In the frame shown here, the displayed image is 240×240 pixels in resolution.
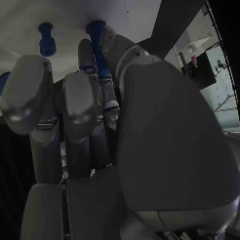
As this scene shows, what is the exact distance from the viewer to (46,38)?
87 millimetres

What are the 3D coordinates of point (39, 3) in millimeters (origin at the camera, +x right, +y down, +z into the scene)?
(-58, -60, 66)

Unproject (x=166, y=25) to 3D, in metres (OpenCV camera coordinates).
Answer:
(0.079, -0.128, 0.191)

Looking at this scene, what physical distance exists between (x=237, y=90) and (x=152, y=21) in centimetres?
116.4

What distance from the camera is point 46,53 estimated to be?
9.1cm

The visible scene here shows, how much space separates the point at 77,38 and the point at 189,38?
140.9 centimetres

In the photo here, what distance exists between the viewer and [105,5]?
0.315ft

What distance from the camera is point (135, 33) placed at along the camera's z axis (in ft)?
0.572

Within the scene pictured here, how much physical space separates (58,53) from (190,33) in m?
1.453

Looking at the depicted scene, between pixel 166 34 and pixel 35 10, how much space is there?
23.9 cm

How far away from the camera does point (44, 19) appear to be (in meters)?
0.081

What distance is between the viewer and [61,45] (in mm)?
127

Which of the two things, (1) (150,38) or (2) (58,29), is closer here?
(2) (58,29)

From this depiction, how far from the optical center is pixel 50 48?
88mm

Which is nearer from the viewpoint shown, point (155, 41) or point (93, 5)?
point (93, 5)

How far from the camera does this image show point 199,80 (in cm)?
145.7

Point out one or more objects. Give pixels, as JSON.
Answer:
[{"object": "small blue peg", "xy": [97, 40]}]

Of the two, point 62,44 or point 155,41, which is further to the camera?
point 155,41
